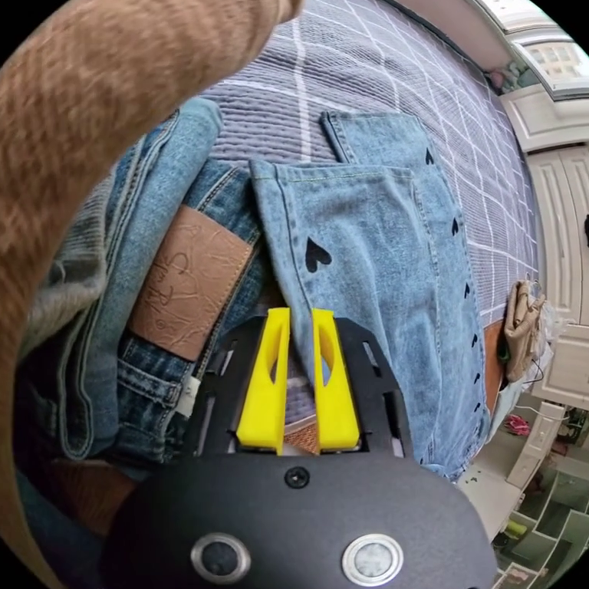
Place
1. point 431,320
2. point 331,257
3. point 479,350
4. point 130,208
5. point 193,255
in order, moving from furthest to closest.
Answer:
point 479,350 → point 431,320 → point 331,257 → point 193,255 → point 130,208

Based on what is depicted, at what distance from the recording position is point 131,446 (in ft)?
0.688

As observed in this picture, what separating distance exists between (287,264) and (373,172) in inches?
13.72

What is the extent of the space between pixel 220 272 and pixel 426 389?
0.707 meters

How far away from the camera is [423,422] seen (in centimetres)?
60.2

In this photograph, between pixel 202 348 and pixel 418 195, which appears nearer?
pixel 202 348

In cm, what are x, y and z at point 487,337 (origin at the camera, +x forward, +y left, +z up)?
(90.6, -109.1, -21.6)

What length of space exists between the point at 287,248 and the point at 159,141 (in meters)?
0.267

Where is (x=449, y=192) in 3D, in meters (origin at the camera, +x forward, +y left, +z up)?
(0.643, -0.581, 0.398)

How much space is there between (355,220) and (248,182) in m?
0.257

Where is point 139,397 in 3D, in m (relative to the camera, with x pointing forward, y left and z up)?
(0.239, 0.223, -0.142)

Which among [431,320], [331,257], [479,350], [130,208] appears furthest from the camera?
[479,350]

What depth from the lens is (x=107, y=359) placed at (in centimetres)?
18.4

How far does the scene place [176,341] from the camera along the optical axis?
0.937 feet

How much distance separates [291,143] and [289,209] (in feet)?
0.679

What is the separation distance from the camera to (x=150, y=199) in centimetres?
21.5

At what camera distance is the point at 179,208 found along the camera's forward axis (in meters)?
0.281

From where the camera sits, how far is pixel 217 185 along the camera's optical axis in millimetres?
310

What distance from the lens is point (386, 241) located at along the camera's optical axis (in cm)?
50.1

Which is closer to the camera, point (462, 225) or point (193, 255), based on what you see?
point (193, 255)

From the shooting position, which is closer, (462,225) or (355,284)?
(355,284)

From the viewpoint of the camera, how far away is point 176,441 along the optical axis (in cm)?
26.8

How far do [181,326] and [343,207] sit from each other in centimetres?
39.5
